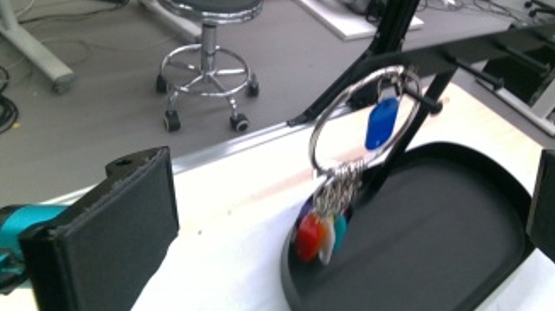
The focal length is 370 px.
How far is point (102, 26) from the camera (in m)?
1.620
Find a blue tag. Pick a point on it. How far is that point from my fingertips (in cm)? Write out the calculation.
Where the fingertips would meet: at (346, 167), depth ≈ 11.4 cm
Blue tag: at (383, 114), depth ≈ 21.7 cm
Forward = object depth - fingertip depth = 21.7 - 11.4 = 10.3 cm
Right of the fingertips ≈ 3.1 cm
Down from the fingertips ≈ -2.4 cm
Total distance = √(forward² + right² + down²) = √(10.3² + 3.1² + (-2.4)²) = 11.0 cm
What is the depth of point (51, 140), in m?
1.130
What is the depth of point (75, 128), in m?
1.181
